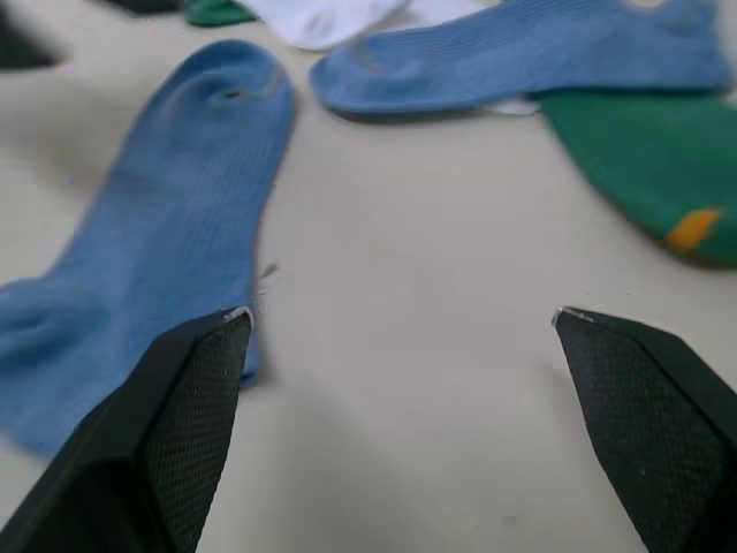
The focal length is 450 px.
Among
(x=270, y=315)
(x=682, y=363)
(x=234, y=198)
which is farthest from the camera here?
(x=234, y=198)

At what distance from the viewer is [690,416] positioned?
0.061 meters

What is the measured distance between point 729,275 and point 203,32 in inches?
12.79

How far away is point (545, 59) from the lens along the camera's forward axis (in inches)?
8.76

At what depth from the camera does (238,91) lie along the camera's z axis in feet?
0.781

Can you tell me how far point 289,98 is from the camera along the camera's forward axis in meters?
0.234

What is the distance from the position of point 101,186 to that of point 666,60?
0.279m

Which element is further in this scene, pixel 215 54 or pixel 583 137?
pixel 215 54

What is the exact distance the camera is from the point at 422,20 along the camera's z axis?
0.909ft

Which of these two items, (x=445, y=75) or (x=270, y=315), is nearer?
(x=270, y=315)

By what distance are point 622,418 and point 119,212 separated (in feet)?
0.622

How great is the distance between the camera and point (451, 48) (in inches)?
9.55

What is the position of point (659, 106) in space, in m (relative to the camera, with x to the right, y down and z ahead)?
(0.135, -0.078, 0.206)

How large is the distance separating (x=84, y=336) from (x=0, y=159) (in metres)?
0.142

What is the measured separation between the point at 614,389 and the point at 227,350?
0.238ft

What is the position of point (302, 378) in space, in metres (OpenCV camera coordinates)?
(-0.019, 0.031, 0.132)

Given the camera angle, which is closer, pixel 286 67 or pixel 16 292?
pixel 16 292

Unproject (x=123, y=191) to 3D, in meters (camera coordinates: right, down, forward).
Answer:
(-0.106, -0.036, 0.194)

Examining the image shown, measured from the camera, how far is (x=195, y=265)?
0.534 feet

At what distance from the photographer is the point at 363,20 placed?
0.902ft

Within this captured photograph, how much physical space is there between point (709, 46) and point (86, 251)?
313 mm

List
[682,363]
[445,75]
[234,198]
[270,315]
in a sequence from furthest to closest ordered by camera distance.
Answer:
[445,75], [234,198], [270,315], [682,363]

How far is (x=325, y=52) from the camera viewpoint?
0.270m
